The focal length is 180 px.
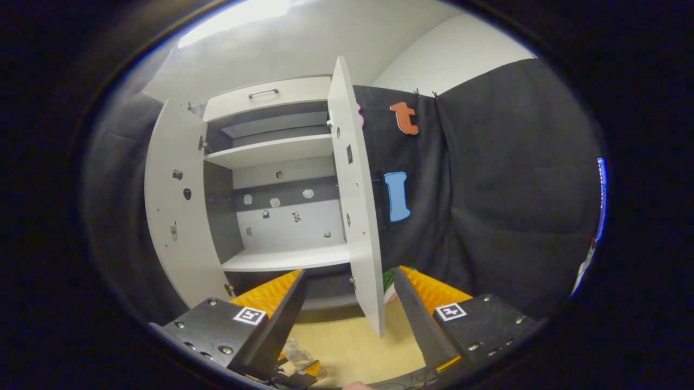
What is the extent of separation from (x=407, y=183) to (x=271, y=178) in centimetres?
76.9

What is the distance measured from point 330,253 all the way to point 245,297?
0.614 meters

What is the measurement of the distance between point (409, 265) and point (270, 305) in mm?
1167

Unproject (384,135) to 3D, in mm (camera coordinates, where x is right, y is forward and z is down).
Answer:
(219, 961, -432)

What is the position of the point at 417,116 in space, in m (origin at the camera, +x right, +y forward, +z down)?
(0.488, 1.018, -0.660)

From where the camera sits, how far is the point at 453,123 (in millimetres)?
944

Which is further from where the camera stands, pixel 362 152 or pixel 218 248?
pixel 218 248

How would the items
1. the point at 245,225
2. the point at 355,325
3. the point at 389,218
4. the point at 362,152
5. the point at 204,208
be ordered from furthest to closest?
the point at 389,218, the point at 245,225, the point at 355,325, the point at 204,208, the point at 362,152

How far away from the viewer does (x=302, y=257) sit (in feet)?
2.091

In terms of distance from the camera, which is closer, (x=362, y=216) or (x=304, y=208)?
(x=362, y=216)

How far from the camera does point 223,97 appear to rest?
0.442 meters

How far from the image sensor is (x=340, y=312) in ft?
2.274

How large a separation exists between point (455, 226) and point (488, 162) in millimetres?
568

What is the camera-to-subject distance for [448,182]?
3.490 ft

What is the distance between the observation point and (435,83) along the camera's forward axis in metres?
1.046

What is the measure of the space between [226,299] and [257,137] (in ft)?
2.683

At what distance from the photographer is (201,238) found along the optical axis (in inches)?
15.31

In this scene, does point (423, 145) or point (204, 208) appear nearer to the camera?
point (204, 208)

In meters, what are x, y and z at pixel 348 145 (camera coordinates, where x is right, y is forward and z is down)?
(0.002, 0.341, -0.126)

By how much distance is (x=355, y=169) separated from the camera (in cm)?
32.2

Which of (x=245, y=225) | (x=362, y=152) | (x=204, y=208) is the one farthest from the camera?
(x=245, y=225)

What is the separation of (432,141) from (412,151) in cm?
20.6

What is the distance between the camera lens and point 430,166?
3.361 feet
